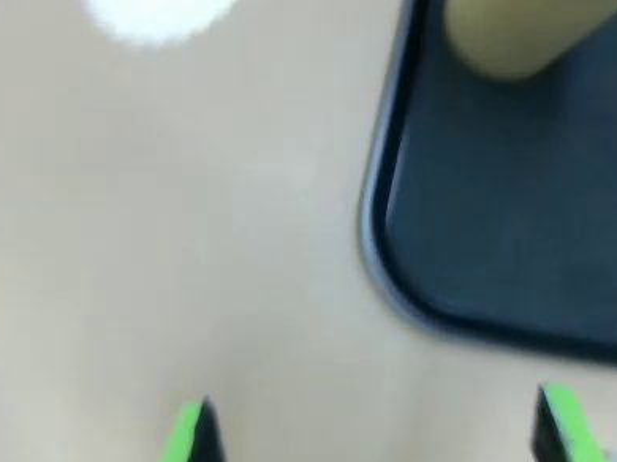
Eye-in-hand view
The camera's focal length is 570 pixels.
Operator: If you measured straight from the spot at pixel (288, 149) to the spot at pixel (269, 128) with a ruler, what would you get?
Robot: 0.015 metres
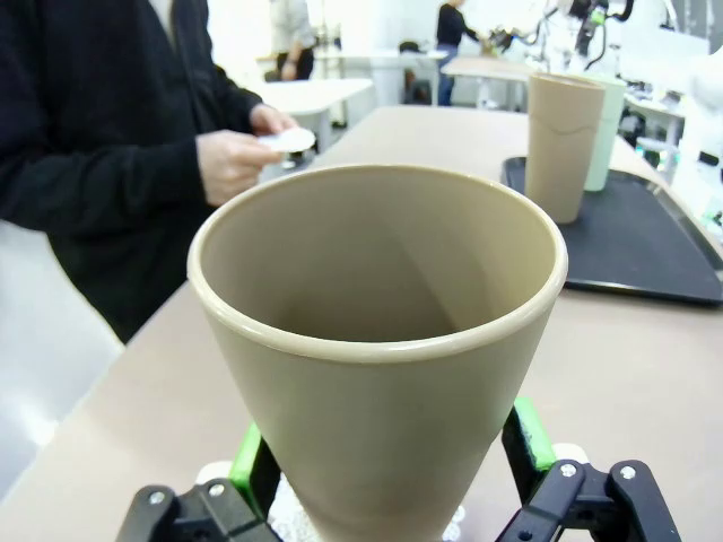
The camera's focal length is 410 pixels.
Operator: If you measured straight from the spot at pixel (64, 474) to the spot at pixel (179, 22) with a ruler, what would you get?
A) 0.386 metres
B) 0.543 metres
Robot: B
